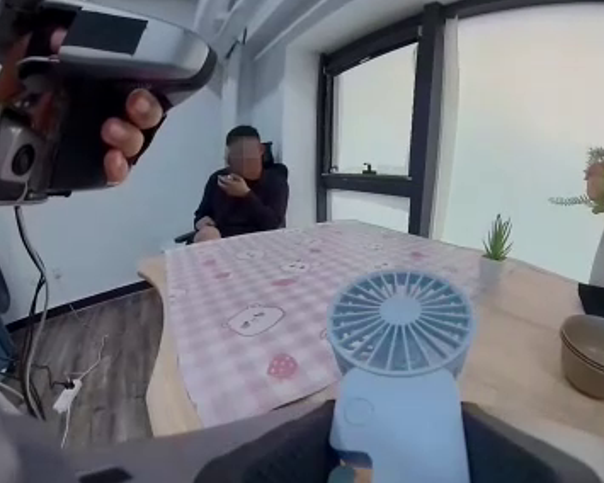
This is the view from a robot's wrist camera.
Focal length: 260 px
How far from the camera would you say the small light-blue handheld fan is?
2.7 inches
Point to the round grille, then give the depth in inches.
[398, 325], 3.8 inches
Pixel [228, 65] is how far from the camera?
82.6 inches
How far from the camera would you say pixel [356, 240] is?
31.0 inches
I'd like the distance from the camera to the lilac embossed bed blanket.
no lilac embossed bed blanket in this image
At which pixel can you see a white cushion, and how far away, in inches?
no white cushion in this image
